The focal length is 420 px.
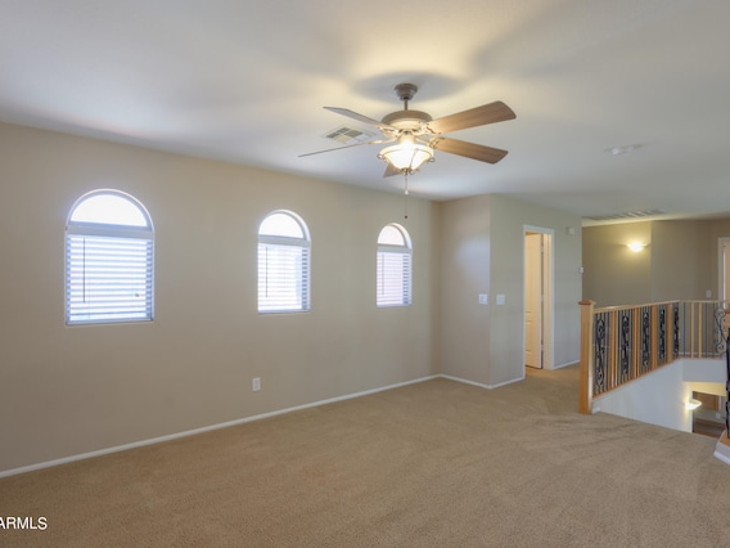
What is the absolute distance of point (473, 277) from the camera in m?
5.50

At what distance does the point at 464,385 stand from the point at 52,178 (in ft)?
15.6

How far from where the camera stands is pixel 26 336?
3.04m

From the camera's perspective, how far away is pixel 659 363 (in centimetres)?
566

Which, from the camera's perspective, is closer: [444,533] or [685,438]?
[444,533]

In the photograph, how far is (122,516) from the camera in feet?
8.20

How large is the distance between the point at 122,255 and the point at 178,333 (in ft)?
2.60

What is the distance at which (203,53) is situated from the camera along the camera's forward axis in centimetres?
204

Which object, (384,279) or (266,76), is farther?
(384,279)

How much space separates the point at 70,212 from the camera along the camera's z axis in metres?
3.23

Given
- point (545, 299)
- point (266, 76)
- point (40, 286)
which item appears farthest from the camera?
point (545, 299)

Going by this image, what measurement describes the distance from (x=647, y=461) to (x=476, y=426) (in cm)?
133

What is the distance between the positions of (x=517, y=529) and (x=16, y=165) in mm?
4032

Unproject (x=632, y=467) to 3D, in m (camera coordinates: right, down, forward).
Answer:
(1.96, 1.41, 3.09)

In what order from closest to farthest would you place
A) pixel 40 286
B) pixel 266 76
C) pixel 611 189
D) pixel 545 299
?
pixel 266 76 < pixel 40 286 < pixel 611 189 < pixel 545 299

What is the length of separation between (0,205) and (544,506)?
412cm

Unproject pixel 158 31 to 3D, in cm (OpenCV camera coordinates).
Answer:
(-90, -106, 186)

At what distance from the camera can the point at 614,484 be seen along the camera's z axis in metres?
2.85

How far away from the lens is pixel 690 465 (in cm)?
311

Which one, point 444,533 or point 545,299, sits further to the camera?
point 545,299

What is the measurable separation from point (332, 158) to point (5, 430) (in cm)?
318

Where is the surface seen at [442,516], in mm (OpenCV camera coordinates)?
(456, 1421, 2487)

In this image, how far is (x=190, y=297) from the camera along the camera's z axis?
377 cm
